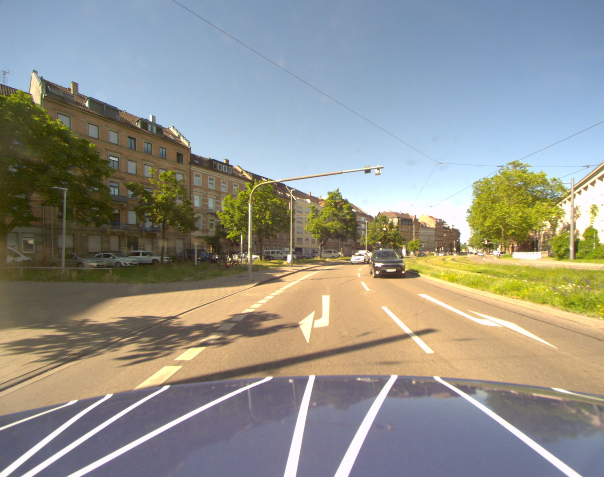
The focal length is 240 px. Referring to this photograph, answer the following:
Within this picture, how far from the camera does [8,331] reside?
5342mm

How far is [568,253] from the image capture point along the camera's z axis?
25752 millimetres

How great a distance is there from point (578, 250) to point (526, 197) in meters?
18.5

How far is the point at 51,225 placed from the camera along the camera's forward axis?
28291 mm

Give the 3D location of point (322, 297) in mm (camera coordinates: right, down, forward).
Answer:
(824, 2273, 9141)

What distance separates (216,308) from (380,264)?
9546 mm

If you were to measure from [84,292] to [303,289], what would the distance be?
8.77 m

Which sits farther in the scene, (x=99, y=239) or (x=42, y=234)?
(x=99, y=239)

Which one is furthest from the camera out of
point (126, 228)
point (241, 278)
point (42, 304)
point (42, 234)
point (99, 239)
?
point (126, 228)

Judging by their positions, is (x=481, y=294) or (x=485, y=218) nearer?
(x=481, y=294)

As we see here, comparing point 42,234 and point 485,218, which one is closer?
point 42,234

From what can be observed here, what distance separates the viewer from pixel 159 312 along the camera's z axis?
6.98 meters

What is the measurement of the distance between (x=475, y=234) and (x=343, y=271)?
72.0 meters

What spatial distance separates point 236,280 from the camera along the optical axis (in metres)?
14.3

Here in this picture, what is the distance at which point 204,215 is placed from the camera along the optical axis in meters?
42.8

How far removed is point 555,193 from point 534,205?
340cm

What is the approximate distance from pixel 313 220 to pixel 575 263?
110ft

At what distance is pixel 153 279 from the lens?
14157 mm

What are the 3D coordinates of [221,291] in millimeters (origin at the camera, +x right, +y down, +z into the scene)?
(-3531, 2377, 10722)

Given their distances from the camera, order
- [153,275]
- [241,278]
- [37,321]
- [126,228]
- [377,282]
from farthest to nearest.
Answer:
[126,228]
[153,275]
[241,278]
[377,282]
[37,321]

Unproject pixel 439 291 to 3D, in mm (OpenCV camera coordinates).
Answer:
(5613, 2160, 9487)

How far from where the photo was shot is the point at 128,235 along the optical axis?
33.9m

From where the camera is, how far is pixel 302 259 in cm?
3910
